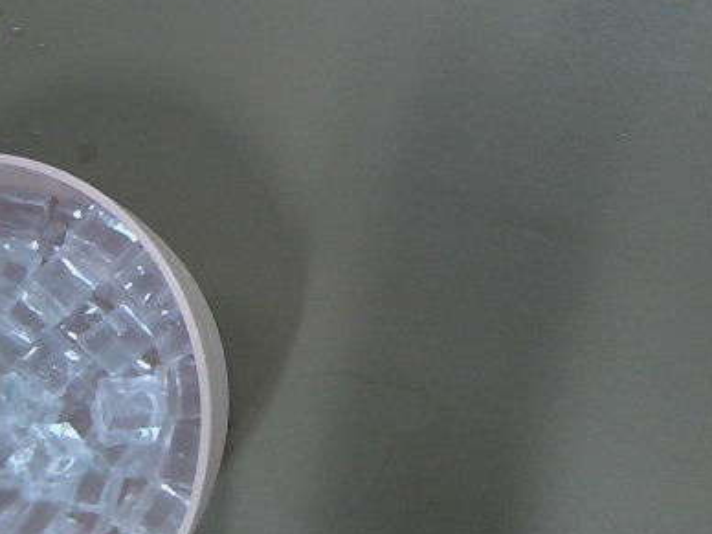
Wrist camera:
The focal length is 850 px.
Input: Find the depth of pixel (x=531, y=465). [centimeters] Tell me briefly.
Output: In camera coordinates, pixel (x=531, y=465) has a depth of 37.5cm.
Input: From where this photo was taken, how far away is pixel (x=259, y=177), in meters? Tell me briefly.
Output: Measured from the camera, pixel (x=259, y=177) is 0.404m away.
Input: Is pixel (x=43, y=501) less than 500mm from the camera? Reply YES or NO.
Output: YES
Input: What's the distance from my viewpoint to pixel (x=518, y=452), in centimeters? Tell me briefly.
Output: From where the picture was taken, pixel (x=518, y=452) is about 37.6cm away.
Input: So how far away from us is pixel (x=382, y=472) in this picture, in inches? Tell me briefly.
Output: In this image, the depth of pixel (x=382, y=472) is roughly 15.3in.
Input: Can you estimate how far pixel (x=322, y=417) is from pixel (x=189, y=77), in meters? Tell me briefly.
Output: distance from pixel (x=189, y=77) to pixel (x=322, y=417) is roughly 0.175m
